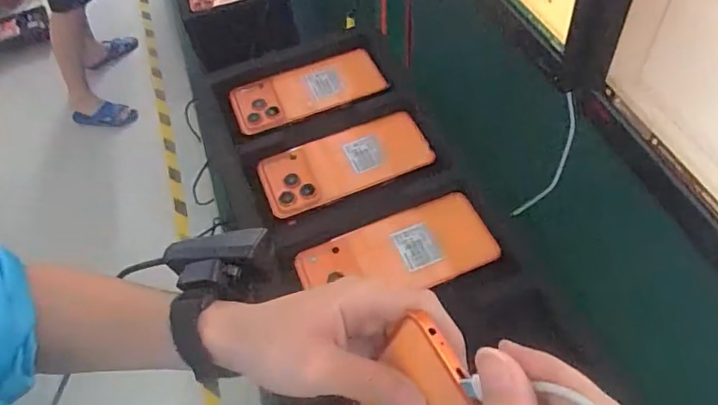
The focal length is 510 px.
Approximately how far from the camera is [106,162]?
196.3 centimetres

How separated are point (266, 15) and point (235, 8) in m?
0.070

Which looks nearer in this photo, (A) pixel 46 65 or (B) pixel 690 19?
(B) pixel 690 19

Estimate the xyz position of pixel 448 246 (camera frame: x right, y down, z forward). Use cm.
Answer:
(7.6, 3.7, 43.6)

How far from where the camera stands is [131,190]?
1929mm

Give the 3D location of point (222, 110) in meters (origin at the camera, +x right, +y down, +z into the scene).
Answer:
(-0.145, -0.098, 0.547)

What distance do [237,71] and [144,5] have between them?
2.292 metres

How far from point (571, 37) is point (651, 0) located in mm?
81

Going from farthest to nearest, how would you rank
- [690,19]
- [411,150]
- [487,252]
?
[411,150] → [487,252] → [690,19]

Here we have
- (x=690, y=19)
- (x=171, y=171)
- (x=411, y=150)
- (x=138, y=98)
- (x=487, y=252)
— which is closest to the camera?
(x=690, y=19)

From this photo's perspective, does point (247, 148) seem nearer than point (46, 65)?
Yes

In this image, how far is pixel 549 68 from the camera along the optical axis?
0.432 metres

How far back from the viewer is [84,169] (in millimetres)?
1953

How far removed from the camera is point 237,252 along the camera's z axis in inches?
13.01

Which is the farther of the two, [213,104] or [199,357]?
[213,104]

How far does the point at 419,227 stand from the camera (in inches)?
17.61

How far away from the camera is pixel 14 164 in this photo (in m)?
1.926

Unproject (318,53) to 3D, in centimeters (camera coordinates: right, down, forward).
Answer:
(-4.5, -16.6, 57.6)

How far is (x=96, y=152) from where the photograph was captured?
77.78 inches

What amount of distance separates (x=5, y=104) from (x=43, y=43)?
0.413 meters

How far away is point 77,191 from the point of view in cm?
193.3

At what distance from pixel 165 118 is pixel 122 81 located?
262 millimetres

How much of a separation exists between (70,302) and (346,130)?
286 mm
